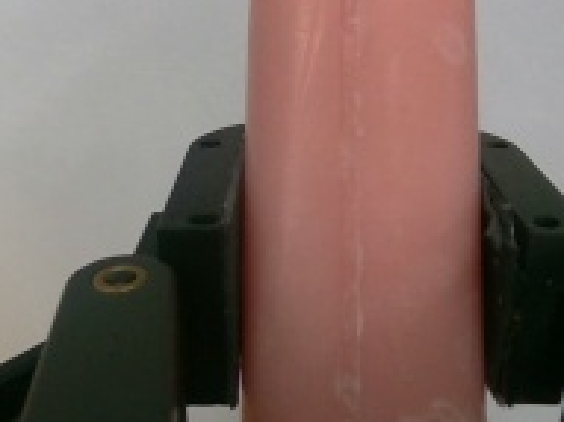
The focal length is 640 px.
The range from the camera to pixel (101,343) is 2.4 in.
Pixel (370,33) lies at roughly 2.7 in from the camera.
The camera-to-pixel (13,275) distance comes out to 8.6 in.
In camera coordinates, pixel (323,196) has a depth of 2.8 in.
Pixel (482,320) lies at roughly 3.0 in from the camera.
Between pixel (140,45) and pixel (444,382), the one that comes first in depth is pixel (444,382).
